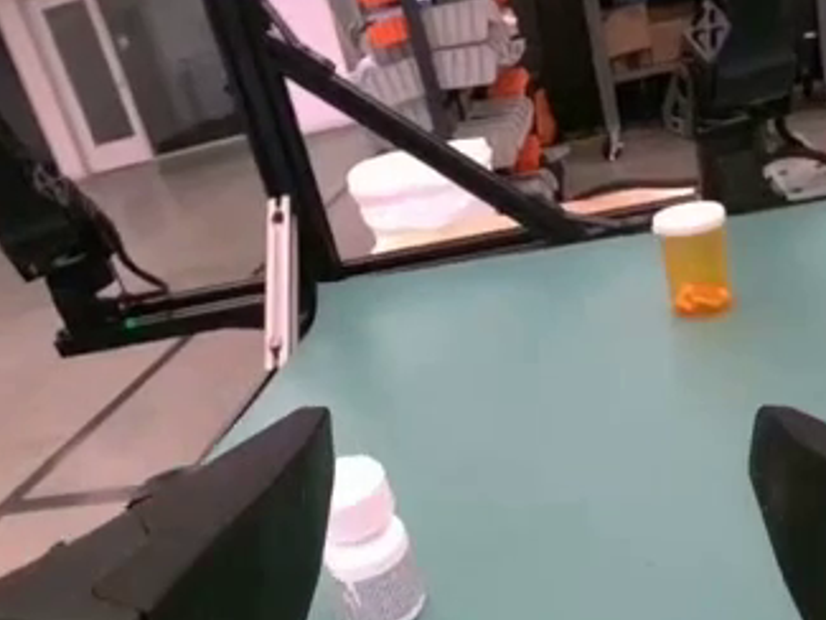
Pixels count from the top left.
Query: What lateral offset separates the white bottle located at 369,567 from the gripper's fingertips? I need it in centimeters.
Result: 4.7 cm left, more or less.
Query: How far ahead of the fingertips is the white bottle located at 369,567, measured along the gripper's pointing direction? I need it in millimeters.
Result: About 169 mm, forward only.
